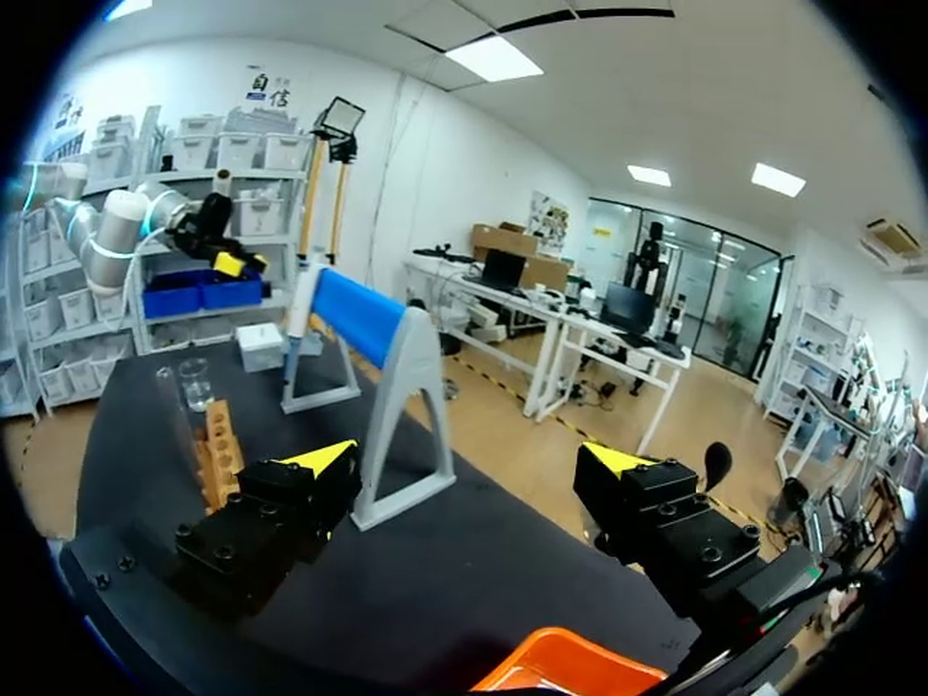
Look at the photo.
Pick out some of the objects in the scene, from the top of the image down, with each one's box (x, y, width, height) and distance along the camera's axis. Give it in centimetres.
white storage bin: [264, 133, 48, 38], 132.7 cm
white storage bin: [236, 197, 47, 41], 140.9 cm
cardboard box: [473, 225, 66, 36], 323.1 cm
black laptop: [470, 249, 56, 42], 223.2 cm
blue plastic bin: [202, 270, 60, 39], 133.1 cm
white box: [235, 323, 49, 50], 57.1 cm

